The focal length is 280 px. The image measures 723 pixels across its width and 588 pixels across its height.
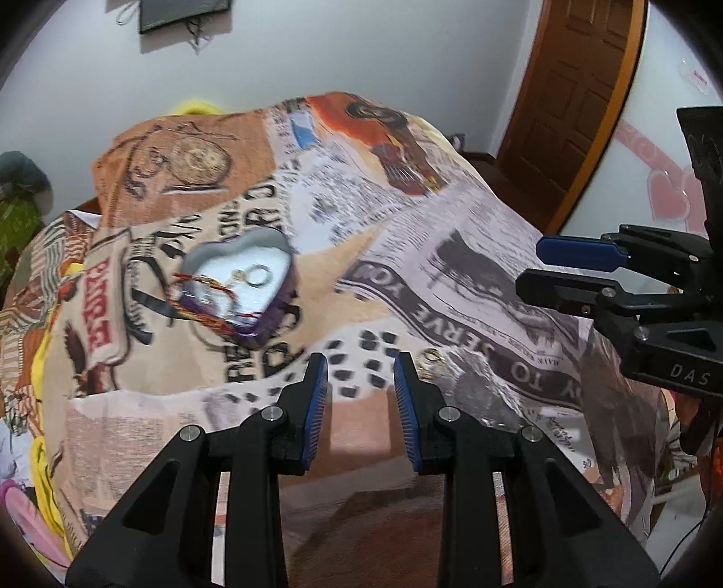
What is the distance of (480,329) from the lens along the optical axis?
0.186 meters

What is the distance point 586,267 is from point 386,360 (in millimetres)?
136

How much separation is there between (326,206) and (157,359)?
23.1cm

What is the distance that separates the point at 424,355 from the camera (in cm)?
17.1

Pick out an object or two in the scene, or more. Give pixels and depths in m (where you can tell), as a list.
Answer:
- red-and-gold thread bracelet (203, 311)
- purple heart-shaped jewelry box (244, 289): 0.205 m
- printed blanket (452, 253): 0.253 m
- wooden door (574, 91)

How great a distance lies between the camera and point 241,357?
0.193 meters

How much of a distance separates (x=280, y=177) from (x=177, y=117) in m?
0.428

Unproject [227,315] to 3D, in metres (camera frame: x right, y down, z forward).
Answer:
(-0.095, 0.017, 0.180)

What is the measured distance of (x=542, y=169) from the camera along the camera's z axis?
1491mm

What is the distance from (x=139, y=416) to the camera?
0.137 metres

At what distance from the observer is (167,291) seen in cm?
20.8

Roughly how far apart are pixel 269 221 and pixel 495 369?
25.2cm

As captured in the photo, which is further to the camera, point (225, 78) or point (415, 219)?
point (225, 78)

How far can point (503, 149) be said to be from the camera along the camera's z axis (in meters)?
1.747

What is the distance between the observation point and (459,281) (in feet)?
0.741

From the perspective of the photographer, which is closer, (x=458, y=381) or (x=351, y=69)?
(x=458, y=381)

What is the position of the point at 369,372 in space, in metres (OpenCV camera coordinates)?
(0.004, 0.047, 0.158)

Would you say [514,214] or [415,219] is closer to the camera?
[415,219]
